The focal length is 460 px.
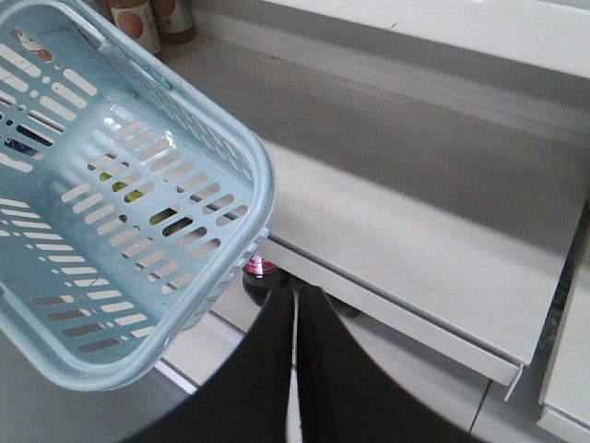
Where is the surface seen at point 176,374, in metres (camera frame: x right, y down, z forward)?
(-0.207, 0.285, 0.790)

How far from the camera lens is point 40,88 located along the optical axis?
1.488ft

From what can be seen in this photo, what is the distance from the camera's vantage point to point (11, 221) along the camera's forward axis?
0.449m

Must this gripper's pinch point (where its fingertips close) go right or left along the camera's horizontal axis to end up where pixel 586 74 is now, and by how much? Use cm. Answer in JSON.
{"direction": "right", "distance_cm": 13.8}

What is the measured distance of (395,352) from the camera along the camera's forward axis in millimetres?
739

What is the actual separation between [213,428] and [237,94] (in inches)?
28.48

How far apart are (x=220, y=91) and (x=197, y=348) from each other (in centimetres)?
44.6

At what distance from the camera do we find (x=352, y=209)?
0.547 metres

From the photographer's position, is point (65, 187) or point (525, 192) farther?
point (525, 192)

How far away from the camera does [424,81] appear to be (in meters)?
0.679

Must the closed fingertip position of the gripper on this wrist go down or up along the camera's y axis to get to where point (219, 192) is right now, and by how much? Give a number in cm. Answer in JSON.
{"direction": "up", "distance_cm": 4.7}

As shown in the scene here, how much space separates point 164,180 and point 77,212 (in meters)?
0.101

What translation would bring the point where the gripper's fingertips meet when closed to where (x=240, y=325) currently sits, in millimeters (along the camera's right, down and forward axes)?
(-98, 174, 678)

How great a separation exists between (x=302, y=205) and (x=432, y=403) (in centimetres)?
37.2

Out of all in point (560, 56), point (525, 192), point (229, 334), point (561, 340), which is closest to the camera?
point (560, 56)

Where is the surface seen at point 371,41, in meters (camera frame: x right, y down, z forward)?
(0.113, -0.255, 0.690)

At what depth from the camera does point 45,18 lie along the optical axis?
14.89 inches

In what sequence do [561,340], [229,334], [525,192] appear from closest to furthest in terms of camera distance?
[561,340], [525,192], [229,334]

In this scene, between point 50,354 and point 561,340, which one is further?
point 561,340

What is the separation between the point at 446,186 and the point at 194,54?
535 millimetres

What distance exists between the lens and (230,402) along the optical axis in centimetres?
6.7

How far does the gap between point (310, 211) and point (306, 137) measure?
5.98 inches

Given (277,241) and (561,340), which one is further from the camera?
(277,241)

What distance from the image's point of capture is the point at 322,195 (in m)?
0.567

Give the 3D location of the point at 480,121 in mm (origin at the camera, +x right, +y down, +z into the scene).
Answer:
(265, -127, 656)

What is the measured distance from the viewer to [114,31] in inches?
13.52

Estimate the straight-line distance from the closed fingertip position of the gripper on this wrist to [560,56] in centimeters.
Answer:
19.3
